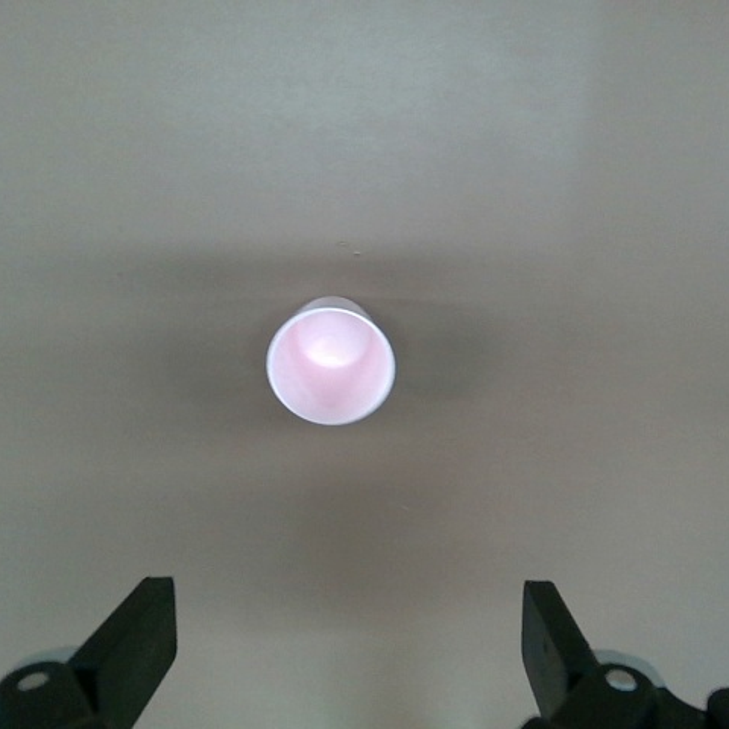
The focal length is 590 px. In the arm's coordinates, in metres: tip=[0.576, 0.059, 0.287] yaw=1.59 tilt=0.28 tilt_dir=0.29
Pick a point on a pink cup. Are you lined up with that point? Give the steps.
Pink cup: pixel (328, 357)
Where the gripper would land: (343, 321)
Error right in the image ≈ -0.013 m
Error up in the image ≈ -0.027 m
Image right, in the arm's axes = (cos(yaw), sin(yaw)) = (cos(1.59), sin(1.59)) = (-0.019, 1.000)
Image up, in the arm's axes = (-sin(yaw), cos(yaw)) = (-1.000, -0.019)
Move = error right * image right + error up * image up = -0.013 * (-0.019, 1.000) + (-0.027) * (-1.000, -0.019) = (0.027, -0.012) m
Goal = tip + move = (0.576, 0.059) + (0.027, -0.012) = (0.603, 0.047) m
Distance to move = sqrt(0.027^2 + (-0.012)^2) = 0.030 m
Lined up (within 0.02 m)? 0.030 >= 0.02, so no
